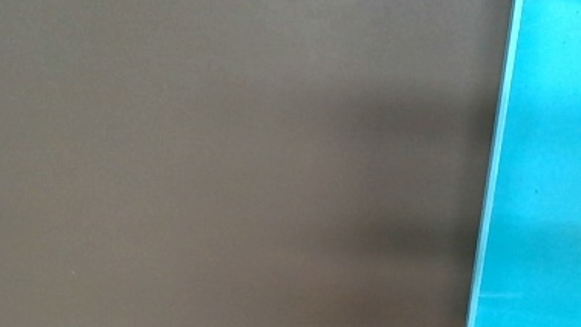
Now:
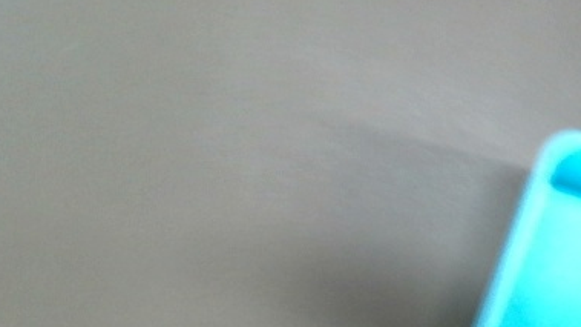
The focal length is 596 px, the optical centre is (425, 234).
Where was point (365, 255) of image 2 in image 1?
[406, 74]
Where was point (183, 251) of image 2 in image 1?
[274, 103]
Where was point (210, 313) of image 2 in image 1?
[306, 144]
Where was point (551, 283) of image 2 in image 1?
[546, 62]
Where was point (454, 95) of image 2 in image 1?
out of view
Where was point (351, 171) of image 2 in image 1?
[380, 12]
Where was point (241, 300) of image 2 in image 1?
[325, 129]
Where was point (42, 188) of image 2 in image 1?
[159, 82]
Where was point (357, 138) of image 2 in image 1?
out of view
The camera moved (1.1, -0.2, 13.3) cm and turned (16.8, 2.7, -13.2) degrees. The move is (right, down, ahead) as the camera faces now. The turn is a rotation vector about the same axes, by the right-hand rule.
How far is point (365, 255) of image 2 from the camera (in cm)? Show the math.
In image 1: (406, 74)
Lens distortion: small
With the camera's turn undone = (406, 74) rotated by (-16.8, -2.7, 13.2) degrees = (395, 248)
Shift in x = 395 - 365 = 30 px
Pixels from centre = 395 - 425 = -30 px
Depth = (focal length * move right - pixels from centre * move ahead) / shift = (596 * 1.1 - (-30) * 13.3) / 30 = (655.6 - (-399)) / 30 = 1054.6 / 30 = 35.2 cm
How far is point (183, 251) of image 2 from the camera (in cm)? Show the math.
In image 1: (274, 103)
Lens distortion: small
With the camera's turn undone = (274, 103) rotated by (-16.8, -2.7, 13.2) degrees = (262, 244)
Shift in x = 262 - 183 = 79 px
Pixels from centre = 262 - 425 = -163 px
Depth = (focal length * move right - pixels from centre * move ahead) / shift = (596 * 1.1 - (-163) * 13.3) / 79 = (655.6 - (-2167.9)) / 79 = 2823.5 / 79 = 35.7 cm
